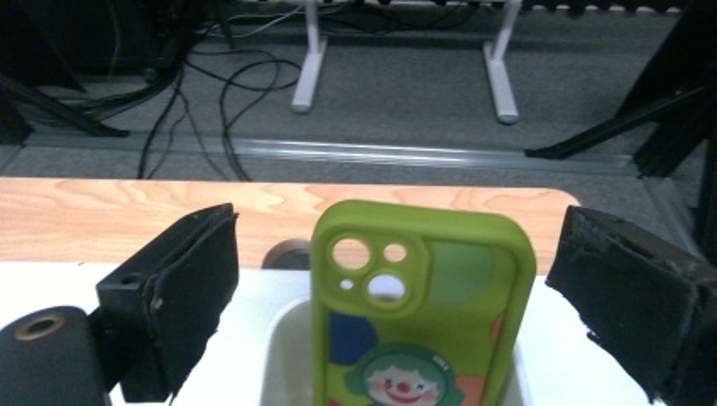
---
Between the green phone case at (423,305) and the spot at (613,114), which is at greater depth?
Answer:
the spot at (613,114)
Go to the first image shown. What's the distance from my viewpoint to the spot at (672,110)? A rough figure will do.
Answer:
approx. 40 inches
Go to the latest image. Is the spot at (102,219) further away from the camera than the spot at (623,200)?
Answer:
no
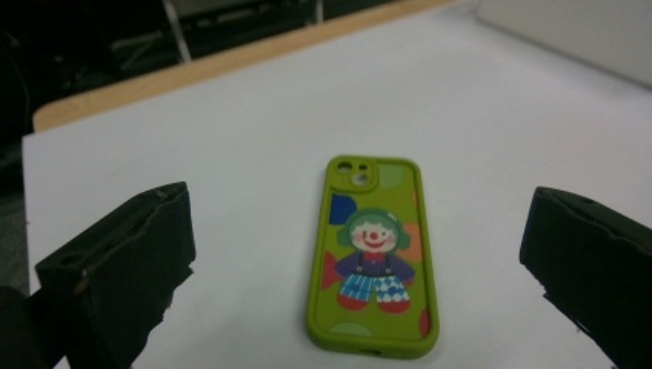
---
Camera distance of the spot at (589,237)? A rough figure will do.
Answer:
approx. 3 inches
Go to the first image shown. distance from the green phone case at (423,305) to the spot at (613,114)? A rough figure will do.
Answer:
approx. 63 inches
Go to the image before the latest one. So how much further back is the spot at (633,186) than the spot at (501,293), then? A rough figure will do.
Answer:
approx. 41 inches
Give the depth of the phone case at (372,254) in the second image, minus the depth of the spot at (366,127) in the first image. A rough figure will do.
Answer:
-44 inches
